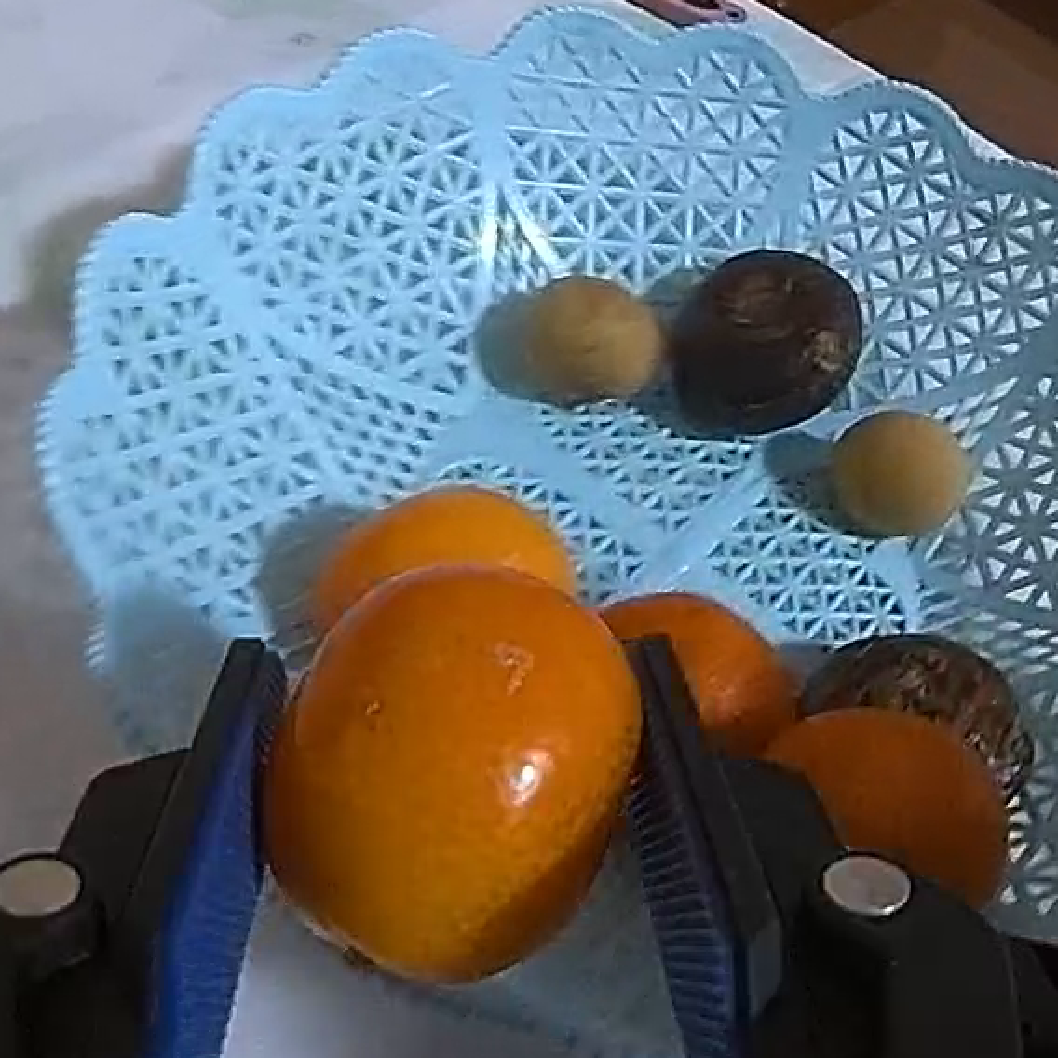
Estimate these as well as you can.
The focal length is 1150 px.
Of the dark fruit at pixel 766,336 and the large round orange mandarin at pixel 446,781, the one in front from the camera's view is the large round orange mandarin.
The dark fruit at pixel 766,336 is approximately 40 mm in width.
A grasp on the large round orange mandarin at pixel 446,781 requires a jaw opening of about 31 mm.
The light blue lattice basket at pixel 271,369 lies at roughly 210 mm from the camera.
